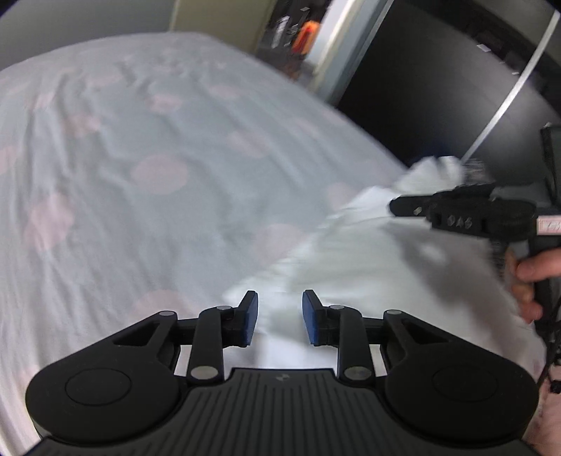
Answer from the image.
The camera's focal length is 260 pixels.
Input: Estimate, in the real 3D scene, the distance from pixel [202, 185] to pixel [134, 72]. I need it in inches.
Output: About 15.5 in
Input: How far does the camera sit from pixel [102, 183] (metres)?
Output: About 0.242 m
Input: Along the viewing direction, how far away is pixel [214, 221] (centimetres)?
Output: About 27.1 cm
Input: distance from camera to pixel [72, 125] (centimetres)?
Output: About 27.2 cm
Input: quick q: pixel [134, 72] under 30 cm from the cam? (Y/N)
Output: N
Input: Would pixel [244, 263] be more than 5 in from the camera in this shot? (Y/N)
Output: Y
